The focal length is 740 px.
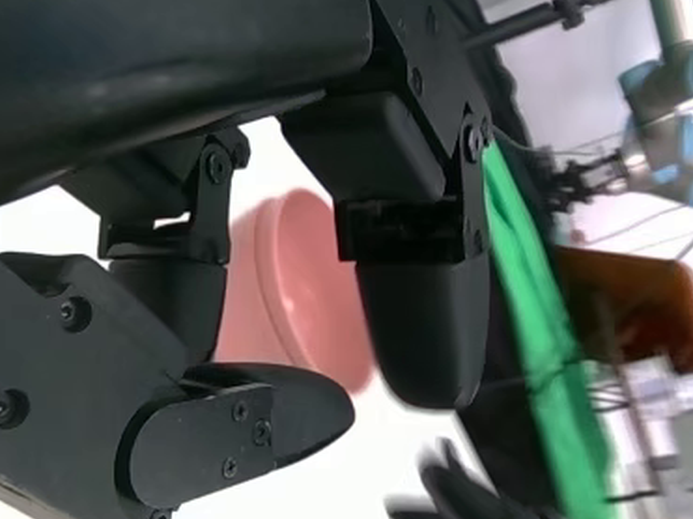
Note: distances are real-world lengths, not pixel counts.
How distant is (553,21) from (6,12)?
0.85m

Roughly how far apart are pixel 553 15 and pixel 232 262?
0.60m

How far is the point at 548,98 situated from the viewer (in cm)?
200.0

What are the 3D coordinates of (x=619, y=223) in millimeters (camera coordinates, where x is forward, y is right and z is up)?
(2082, 782, 104)

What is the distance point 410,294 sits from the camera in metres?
0.14

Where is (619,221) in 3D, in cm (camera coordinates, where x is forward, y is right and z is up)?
(207.9, 78.1, 11.0)

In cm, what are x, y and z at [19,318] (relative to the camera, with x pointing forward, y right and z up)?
(8.3, -3.6, -0.7)

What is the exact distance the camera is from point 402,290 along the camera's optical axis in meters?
0.14

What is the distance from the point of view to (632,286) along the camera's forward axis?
1.20m

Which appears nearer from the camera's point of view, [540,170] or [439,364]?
[439,364]

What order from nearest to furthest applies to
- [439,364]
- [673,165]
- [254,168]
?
[439,364] → [254,168] → [673,165]

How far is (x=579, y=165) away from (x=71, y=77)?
137.8 centimetres

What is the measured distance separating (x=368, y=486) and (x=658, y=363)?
653 mm

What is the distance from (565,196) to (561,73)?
703 mm

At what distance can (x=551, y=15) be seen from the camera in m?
0.83

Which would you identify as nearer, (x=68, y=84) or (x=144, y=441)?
(x=68, y=84)

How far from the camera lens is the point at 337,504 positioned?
487mm

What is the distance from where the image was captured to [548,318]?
3.467ft

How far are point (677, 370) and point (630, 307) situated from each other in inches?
4.91

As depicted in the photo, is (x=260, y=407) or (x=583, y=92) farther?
(x=583, y=92)

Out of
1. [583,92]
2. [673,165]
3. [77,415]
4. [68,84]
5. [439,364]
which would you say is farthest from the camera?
[583,92]

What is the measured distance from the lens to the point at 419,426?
2.301 feet

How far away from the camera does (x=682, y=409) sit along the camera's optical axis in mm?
1065
